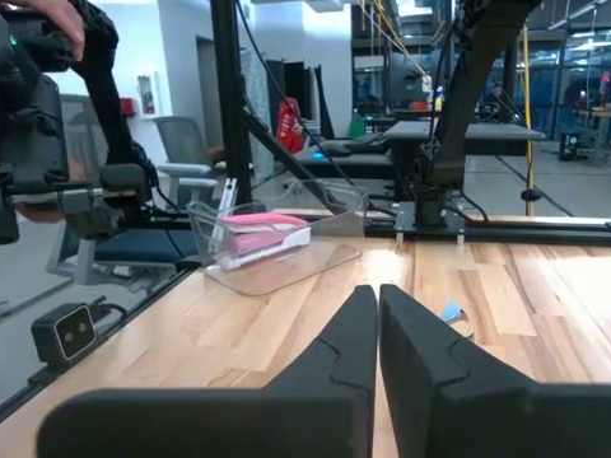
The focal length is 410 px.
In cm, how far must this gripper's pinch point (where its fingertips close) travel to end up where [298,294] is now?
45.4

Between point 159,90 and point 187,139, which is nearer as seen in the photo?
point 187,139

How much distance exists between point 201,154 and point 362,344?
246.3 centimetres

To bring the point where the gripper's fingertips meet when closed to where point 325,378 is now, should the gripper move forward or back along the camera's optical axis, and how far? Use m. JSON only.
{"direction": "back", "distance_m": 0.049}

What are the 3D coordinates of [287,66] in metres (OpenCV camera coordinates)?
(-0.213, -1.944, 4.985)

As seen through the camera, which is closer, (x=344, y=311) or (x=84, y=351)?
(x=344, y=311)

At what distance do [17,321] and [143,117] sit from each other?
3.517 meters

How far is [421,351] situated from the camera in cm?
6.8

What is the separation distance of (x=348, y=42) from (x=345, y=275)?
4629 millimetres

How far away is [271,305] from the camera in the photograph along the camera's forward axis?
532 millimetres

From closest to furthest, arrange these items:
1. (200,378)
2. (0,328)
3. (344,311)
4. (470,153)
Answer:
(344,311) < (200,378) < (470,153) < (0,328)

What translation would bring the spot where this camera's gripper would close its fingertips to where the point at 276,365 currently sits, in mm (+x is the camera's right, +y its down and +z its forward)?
(-47, 116, 302)

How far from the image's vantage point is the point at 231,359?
0.424 m

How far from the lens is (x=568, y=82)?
4568mm

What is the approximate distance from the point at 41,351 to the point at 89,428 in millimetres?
449

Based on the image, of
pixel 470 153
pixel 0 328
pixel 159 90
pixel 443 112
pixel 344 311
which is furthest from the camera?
pixel 159 90

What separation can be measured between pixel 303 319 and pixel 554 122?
5410 mm

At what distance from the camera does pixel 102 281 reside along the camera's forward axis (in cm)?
165.7

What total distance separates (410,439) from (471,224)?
752mm

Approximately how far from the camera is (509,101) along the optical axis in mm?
1413

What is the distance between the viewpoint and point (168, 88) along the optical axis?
5079mm

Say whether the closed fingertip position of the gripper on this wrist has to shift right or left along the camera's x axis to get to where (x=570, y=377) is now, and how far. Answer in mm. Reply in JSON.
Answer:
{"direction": "right", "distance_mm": 227}

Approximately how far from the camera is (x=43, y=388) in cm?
39.4

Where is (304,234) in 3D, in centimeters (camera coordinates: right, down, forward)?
(0.0, 1.0, 73.1)

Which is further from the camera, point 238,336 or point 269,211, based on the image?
point 269,211

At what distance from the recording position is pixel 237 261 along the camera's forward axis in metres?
0.641

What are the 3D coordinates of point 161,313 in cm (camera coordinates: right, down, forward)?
(-17.8, 10.5, 52.4)
